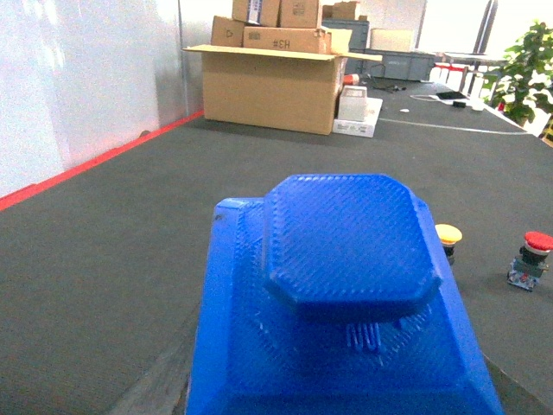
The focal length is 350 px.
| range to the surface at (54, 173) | 32 inches |
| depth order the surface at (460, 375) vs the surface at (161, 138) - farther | the surface at (161, 138) |
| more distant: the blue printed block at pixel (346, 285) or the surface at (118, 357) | the surface at (118, 357) |
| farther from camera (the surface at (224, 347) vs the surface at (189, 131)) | the surface at (189, 131) |
